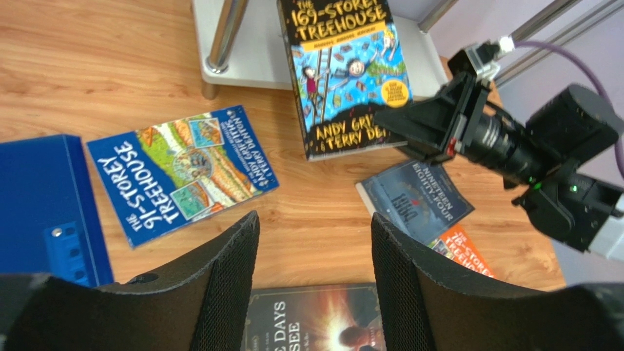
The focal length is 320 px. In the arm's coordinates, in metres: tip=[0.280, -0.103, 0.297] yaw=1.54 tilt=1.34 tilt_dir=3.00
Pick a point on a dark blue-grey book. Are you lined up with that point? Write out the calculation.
Dark blue-grey book: pixel (410, 193)
Where the gripper would land if lowered straight down: (214, 282)
Gap right in the image ~ 0.315 m
Gap up in the image ~ 0.173 m
Image right, in the arm's axes = (cos(yaw), sin(yaw)) = (cos(1.54), sin(1.54)) = (0.031, 1.000)
Image up, in the arm's axes = (-sin(yaw), cos(yaw)) = (-1.000, 0.031)
Move = gap right * image right + gap up * image up = 0.315 * (0.031, 1.000) + 0.173 * (-1.000, 0.031) = (-0.163, 0.320) m
Target = tip + move = (0.280, -0.103) + (-0.163, 0.320) = (0.117, 0.217) m
Distance to move = sqrt((-0.163)**2 + 0.320**2) = 0.359 m
Lined up (within 0.02 m)? 0.359 >= 0.02, so no
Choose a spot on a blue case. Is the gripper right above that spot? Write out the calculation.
Blue case: pixel (52, 244)
Where the gripper would land if lowered straight down: (214, 282)
Gap right in the image ~ -0.168 m
Gap up in the image ~ 0.026 m
Image right, in the arm's axes = (cos(yaw), sin(yaw)) = (cos(1.54), sin(1.54)) = (0.031, 1.000)
Image up, in the arm's axes = (-sin(yaw), cos(yaw)) = (-1.000, 0.031)
Move = gap right * image right + gap up * image up = -0.168 * (0.031, 1.000) + 0.026 * (-1.000, 0.031) = (-0.031, -0.167) m
Target = tip + move = (0.280, -0.103) + (-0.031, -0.167) = (0.249, -0.270) m
Distance to move = sqrt((-0.031)**2 + (-0.167)**2) = 0.170 m
Lined up (within 0.02 m)? 0.170 >= 0.02, so no
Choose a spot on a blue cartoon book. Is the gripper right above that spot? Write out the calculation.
Blue cartoon book: pixel (183, 167)
Where the gripper would land if lowered straight down: (214, 282)
Gap right in the image ~ -0.061 m
Gap up in the image ~ 0.132 m
Image right, in the arm's axes = (cos(yaw), sin(yaw)) = (cos(1.54), sin(1.54)) = (0.031, 1.000)
Image up, in the arm's axes = (-sin(yaw), cos(yaw)) = (-1.000, 0.031)
Move = gap right * image right + gap up * image up = -0.061 * (0.031, 1.000) + 0.132 * (-1.000, 0.031) = (-0.134, -0.057) m
Target = tip + move = (0.280, -0.103) + (-0.134, -0.057) = (0.146, -0.160) m
Distance to move = sqrt((-0.134)**2 + (-0.057)**2) = 0.146 m
Lined up (within 0.02 m)? 0.146 >= 0.02, so no
